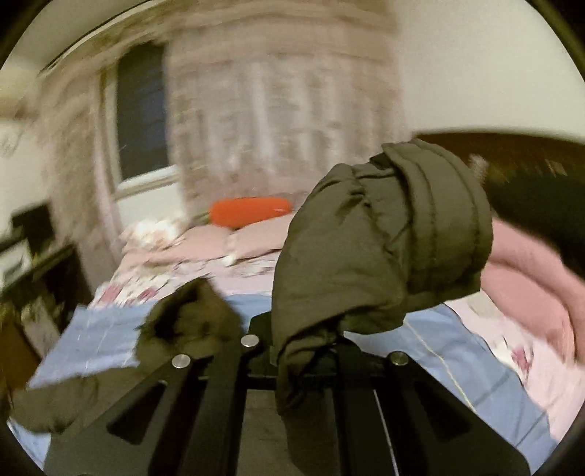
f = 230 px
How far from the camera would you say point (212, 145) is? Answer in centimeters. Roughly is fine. Approximately 126 centimeters.
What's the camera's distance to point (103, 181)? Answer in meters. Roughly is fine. That's 1.17 meters.
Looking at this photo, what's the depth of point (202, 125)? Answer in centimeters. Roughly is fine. Roughly 120 centimeters.
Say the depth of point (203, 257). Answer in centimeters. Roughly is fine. The depth is 106 centimeters.
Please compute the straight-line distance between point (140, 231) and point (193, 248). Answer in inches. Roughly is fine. Around 13 inches, point to point.
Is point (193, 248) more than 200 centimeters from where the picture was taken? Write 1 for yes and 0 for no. 0
